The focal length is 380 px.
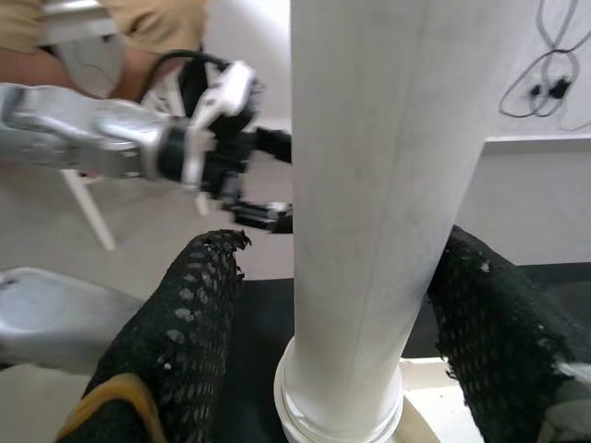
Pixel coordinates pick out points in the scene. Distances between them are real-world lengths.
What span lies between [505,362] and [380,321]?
31 mm

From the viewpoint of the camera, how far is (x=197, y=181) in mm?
280

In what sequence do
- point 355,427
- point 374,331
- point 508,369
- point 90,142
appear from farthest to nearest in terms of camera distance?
point 90,142 → point 355,427 → point 374,331 → point 508,369

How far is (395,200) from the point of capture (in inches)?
2.42

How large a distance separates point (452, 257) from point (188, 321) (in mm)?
54

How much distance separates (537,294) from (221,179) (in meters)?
0.242

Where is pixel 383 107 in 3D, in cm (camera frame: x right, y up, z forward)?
(1.1, 1.5, 4.9)

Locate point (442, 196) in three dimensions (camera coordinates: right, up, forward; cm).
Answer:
(2.4, 0.4, 6.2)

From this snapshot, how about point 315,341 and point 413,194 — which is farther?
point 315,341

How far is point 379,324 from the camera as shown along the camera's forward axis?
0.293ft

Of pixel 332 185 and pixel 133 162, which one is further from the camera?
pixel 133 162

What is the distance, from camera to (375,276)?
78mm

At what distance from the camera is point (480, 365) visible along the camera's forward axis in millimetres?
68

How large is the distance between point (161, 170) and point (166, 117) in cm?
4.0

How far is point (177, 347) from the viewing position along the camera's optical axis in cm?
5.9

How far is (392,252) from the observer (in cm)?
7.4

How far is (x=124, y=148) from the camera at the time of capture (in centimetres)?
26.6
